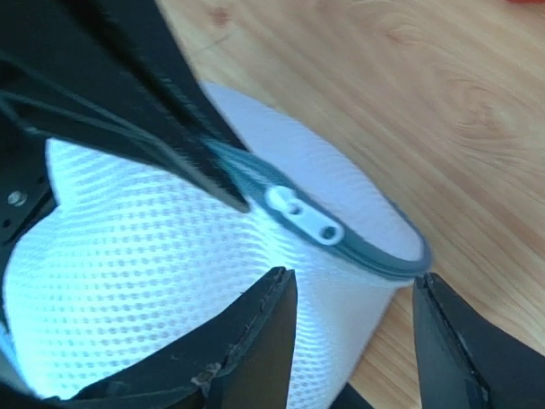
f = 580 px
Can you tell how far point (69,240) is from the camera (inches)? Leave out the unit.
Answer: 8.5
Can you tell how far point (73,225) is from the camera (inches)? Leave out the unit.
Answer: 8.6
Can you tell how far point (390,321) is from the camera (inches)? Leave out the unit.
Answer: 12.5
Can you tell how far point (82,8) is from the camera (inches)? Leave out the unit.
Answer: 5.7
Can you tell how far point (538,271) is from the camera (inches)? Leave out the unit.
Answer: 11.4
